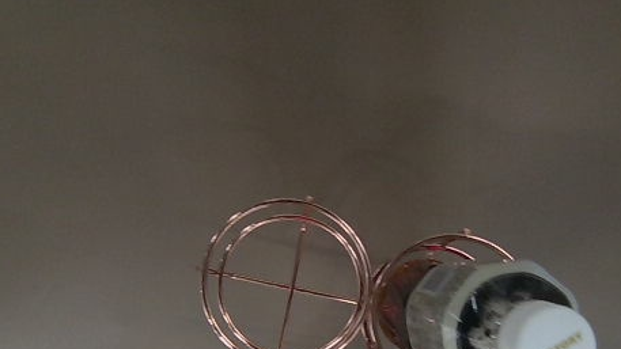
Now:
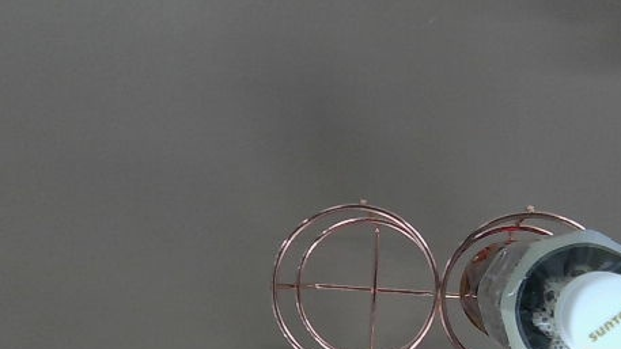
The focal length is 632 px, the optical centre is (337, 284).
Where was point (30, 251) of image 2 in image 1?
out of view
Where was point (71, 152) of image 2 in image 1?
out of view
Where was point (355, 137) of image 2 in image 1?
out of view
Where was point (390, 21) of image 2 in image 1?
out of view
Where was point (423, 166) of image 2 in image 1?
out of view
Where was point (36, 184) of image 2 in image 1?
out of view
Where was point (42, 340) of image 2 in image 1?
out of view
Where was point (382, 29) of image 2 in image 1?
out of view
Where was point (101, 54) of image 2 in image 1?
out of view
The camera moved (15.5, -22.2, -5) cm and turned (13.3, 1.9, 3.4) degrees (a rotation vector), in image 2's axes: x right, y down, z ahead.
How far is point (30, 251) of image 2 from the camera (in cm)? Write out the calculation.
Match in image 1: out of view, so can't triangulate
Depth by eye: about 52.4 cm
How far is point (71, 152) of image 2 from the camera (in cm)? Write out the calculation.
Match in image 1: out of view, so can't triangulate
Depth by eye: about 52.5 cm
